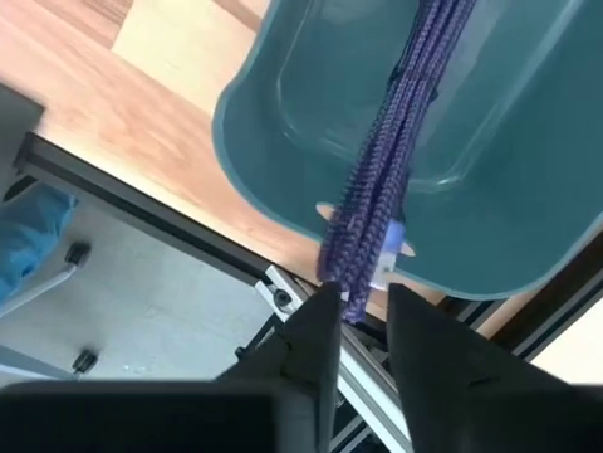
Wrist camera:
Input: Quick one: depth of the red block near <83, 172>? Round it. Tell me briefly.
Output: No red block in view, so I can't say.
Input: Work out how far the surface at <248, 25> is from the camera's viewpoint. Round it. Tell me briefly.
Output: About 0.19 meters from the camera.
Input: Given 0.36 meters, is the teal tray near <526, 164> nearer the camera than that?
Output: yes
